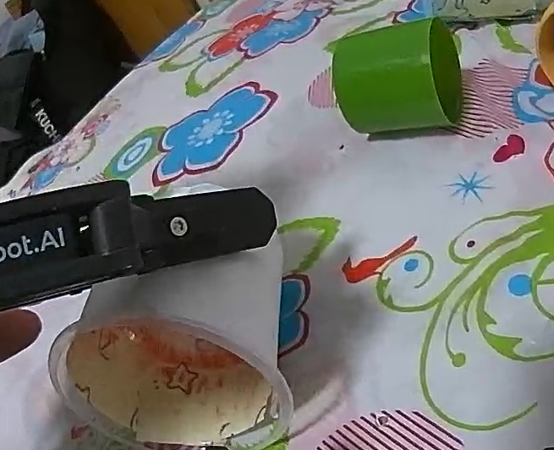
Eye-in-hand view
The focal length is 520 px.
What depth would a depth sensor at the camera report for the point at 384,260? I need it in cm. A rough figure will do. Return JSON.
Answer: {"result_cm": 19}
What depth would a depth sensor at the camera report for the point at 277,35? I need it in cm. A rough figure will do. Return JSON.
Answer: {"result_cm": 40}
What depth would a depth sensor at the camera report for the point at 287,101? I need it in cm. A rough figure will do. Return JSON.
Answer: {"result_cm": 31}
What depth would a depth sensor at the camera report for the point at 257,229? I need it in cm. A rough figure will do. Return JSON.
Answer: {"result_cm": 15}
What depth would a depth sensor at the camera report for the point at 78,249? I need it in cm. A rough figure will do. Return JSON.
Answer: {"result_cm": 10}
